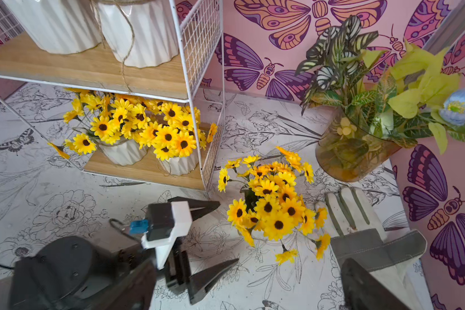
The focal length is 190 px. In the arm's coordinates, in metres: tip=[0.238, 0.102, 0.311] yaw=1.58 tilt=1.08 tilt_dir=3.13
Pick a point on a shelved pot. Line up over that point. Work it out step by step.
Shelved pot: pixel (57, 22)
Spot straight below the gripper: (243, 297)
Gap right in the picture ≈ -0.245 m
Gap up in the picture ≈ 0.258 m
Picture right, in the arm's axes = (cos(yaw), sin(yaw)) = (cos(1.58), sin(1.58)) = (-0.009, 1.000)
Picture up, in the arm's axes = (-sin(yaw), cos(yaw)) = (-1.000, -0.009)
Move = gap right × picture right + gap up × picture up = -0.245 × (-0.009, 1.000) + 0.258 × (-1.000, -0.009) = (-0.256, -0.247) m
Target = tip + move = (0.238, 0.102) + (-0.256, -0.247) = (-0.018, -0.145) m
Length of the move = √((-0.256)² + (-0.247)²) = 0.356 m
Lined up before the move (within 0.02 m)? 0.356 ≥ 0.02, so no
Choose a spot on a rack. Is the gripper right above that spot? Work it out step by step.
Rack: pixel (89, 69)
Spot straight below the gripper: (243, 297)
Gap right in the picture ≈ -0.212 m
Gap up in the picture ≈ 0.223 m
Picture right, in the arm's axes = (cos(yaw), sin(yaw)) = (cos(1.58), sin(1.58)) = (-0.009, 1.000)
Picture up, in the arm's axes = (-sin(yaw), cos(yaw)) = (-1.000, -0.009)
Move = gap right × picture right + gap up × picture up = -0.212 × (-0.009, 1.000) + 0.223 × (-1.000, -0.009) = (-0.221, -0.214) m
Target = tip + move = (0.238, 0.102) + (-0.221, -0.214) = (0.017, -0.112) m
Length of the move = √((-0.221)² + (-0.214)²) = 0.308 m
Lined up (within 0.02 m)? 0.308 ≥ 0.02, so no
